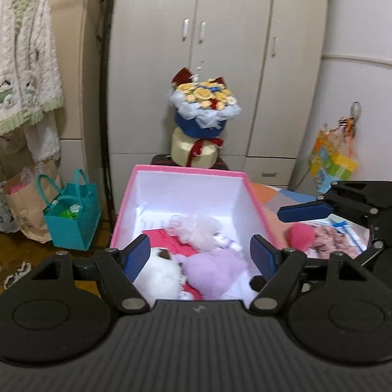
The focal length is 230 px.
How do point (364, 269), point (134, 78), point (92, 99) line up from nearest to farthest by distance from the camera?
1. point (364, 269)
2. point (134, 78)
3. point (92, 99)

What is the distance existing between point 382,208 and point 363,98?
35.81 inches

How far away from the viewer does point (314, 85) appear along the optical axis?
38.91 inches

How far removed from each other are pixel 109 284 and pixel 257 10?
1.135 metres

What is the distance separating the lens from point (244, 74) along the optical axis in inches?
36.04

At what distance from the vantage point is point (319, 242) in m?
0.402

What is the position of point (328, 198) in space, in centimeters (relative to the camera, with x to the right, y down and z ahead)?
(12.5, 0.3, 18.7)

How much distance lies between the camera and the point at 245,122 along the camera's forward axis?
1.060 meters

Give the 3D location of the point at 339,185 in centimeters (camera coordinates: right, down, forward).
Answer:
(14.5, -1.0, 19.4)

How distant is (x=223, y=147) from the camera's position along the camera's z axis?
1.119m

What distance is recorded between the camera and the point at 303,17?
75.9 cm

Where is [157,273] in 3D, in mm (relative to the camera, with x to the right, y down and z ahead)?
(-46, 95, 261)

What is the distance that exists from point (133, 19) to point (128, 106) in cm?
39.6

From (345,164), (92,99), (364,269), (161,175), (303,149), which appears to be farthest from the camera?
(303,149)

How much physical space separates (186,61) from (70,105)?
2.021 ft

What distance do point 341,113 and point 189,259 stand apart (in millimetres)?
1010

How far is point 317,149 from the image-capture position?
94.2 cm

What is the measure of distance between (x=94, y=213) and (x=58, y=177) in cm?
28.3

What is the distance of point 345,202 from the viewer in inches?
6.70

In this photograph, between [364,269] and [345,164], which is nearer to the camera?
[364,269]

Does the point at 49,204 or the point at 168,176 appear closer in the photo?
the point at 168,176

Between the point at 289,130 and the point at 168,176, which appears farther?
the point at 289,130

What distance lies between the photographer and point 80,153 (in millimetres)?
1099
